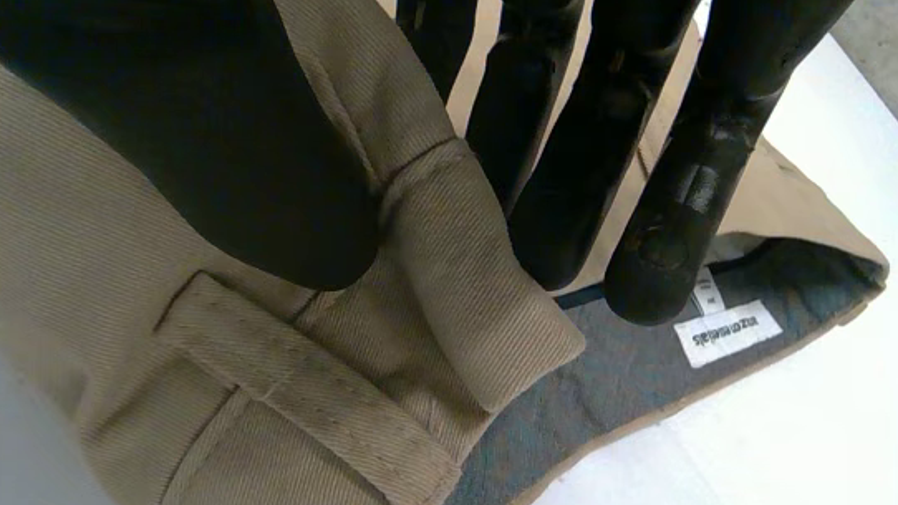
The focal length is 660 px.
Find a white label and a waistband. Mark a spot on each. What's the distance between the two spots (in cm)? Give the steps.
White label: pixel (731, 333), depth: about 25.8 cm
Waistband: pixel (320, 393), depth: about 11.1 cm
Offset in the image plane: about 13.5 cm
Depth offset = 25.8 - 11.1 = 14.7 cm
Straight-line distance = sqrt(offset in the image plane^2 + depth offset^2) = sqrt(13.5^2 + 14.7^2) = 20.0 cm
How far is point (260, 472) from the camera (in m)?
0.112
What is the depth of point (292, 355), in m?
0.111
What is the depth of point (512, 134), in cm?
14.0
